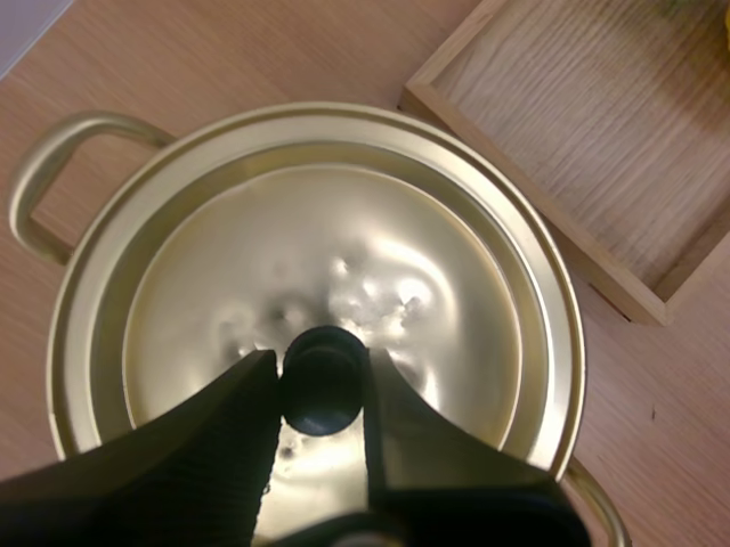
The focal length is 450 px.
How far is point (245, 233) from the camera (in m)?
0.145
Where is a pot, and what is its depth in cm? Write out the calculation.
Pixel: (282, 221)
Opposite edges: (38, 254), (583, 340)
Size in pixels = sqrt((583 - 38)^2 + (340 - 254)^2) = 552 px
True size ≈ 17.4 cm
Distance from the camera = focal length * true size / size in pixels = 450 * 17.4 / 552 = 14.2 cm
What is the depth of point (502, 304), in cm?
15.2
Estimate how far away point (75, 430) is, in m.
0.135
